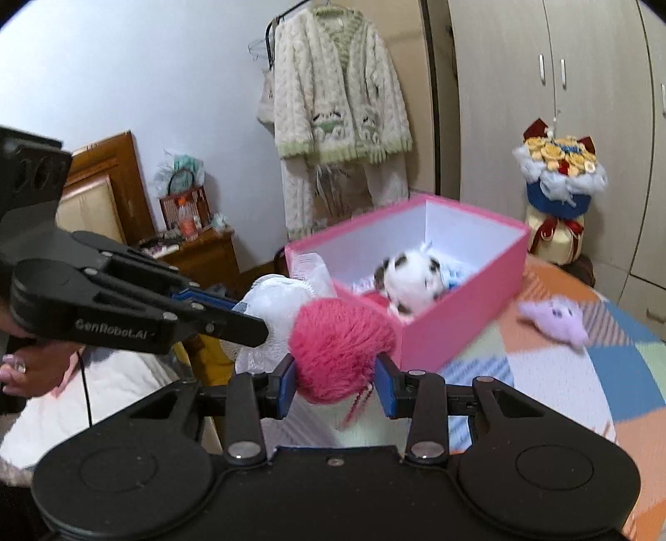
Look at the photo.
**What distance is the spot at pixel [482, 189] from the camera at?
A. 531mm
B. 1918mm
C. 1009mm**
C. 1009mm

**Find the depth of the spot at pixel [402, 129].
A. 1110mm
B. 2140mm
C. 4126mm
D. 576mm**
A. 1110mm

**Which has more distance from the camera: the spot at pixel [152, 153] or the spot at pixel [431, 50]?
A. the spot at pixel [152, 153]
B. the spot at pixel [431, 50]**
A. the spot at pixel [152, 153]

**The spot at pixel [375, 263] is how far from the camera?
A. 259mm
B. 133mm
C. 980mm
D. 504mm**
D. 504mm

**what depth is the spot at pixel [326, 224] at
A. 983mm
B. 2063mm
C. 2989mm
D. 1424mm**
D. 1424mm

